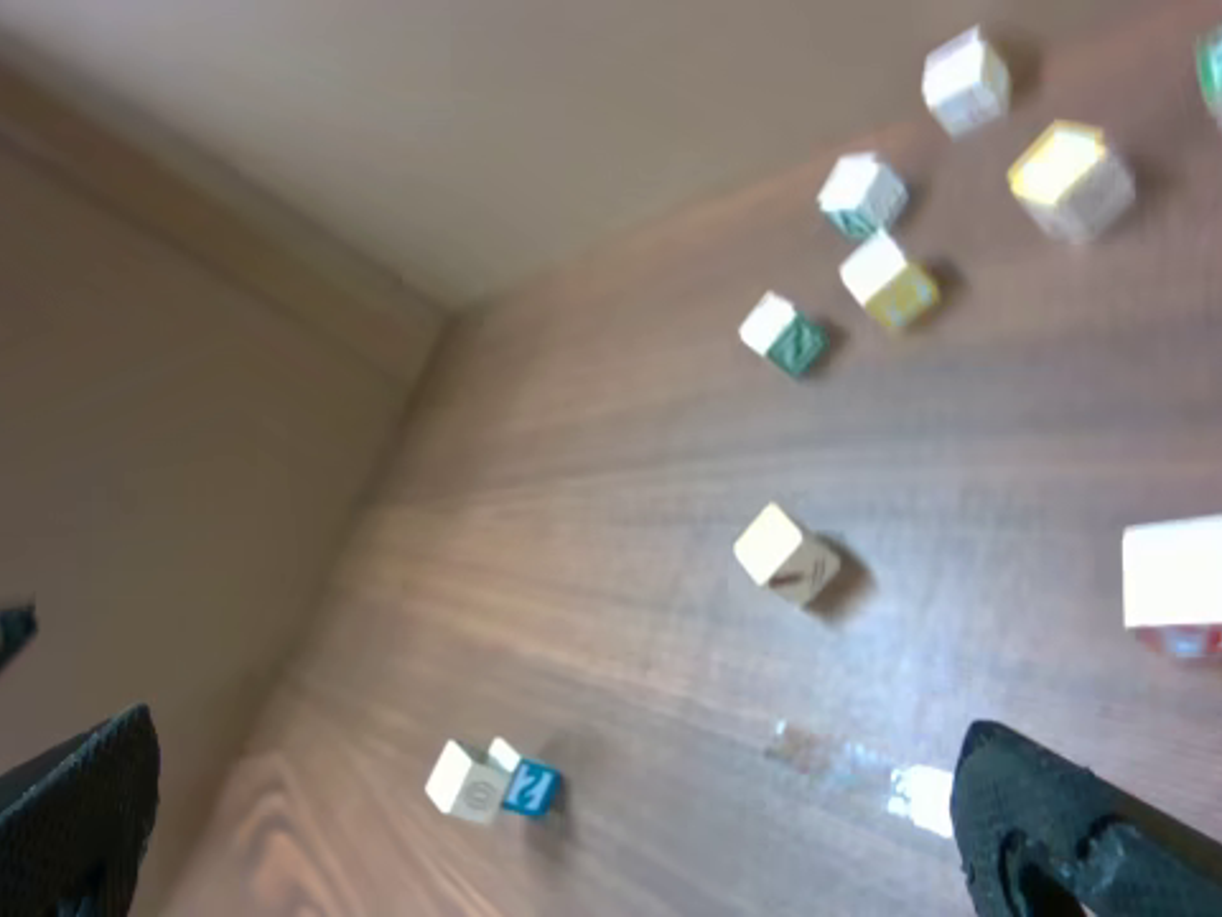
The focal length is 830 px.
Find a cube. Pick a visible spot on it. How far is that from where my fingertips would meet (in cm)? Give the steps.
Where the fingertips would meet: at (555, 759), depth ≈ 9.5 cm
Cube: at (1202, 569), depth ≈ 23.6 cm
Forward = object depth - fingertip depth = 23.6 - 9.5 = 14.1 cm
Right of the fingertips ≈ 18.7 cm
Down from the fingertips ≈ -0.2 cm
Straight-line distance = √(forward² + right² + down²) = √(14.1² + 18.7² + (-0.2)²) = 23.4 cm
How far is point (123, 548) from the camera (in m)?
0.885
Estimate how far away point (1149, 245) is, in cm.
33.2
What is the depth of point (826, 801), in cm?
33.0
